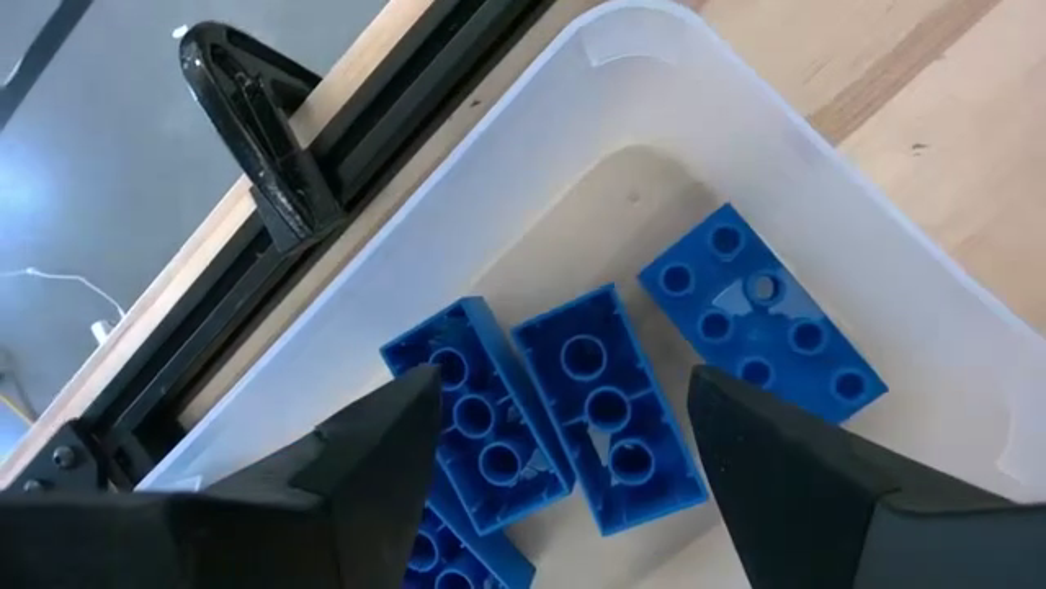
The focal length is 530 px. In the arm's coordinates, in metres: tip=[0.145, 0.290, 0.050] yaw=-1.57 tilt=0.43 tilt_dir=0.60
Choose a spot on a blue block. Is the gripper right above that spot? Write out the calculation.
Blue block: at (585, 362)
Going straight down, the gripper lands at: (600, 366)
Gap right in the image ≈ -0.005 m
Gap up in the image ≈ 0.000 m
Image right, in the arm's axes = (cos(yaw), sin(yaw)) = (cos(-1.57), sin(-1.57)) = (0.001, -1.000)
Image up, in the arm's axes = (-sin(yaw), cos(yaw)) = (1.000, 0.001)
Move = gap right * image right + gap up * image up = -0.005 * (0.001, -1.000) + 0.000 * (1.000, 0.001) = (0.000, 0.005) m
New position = tip + move = (0.145, 0.290) + (0.000, 0.005) = (0.145, 0.295) m
Length of the move = sqrt(0.000^2 + 0.005^2) = 0.005 m
Lined up (within 0.02 m)? 0.005 < 0.02, so yes
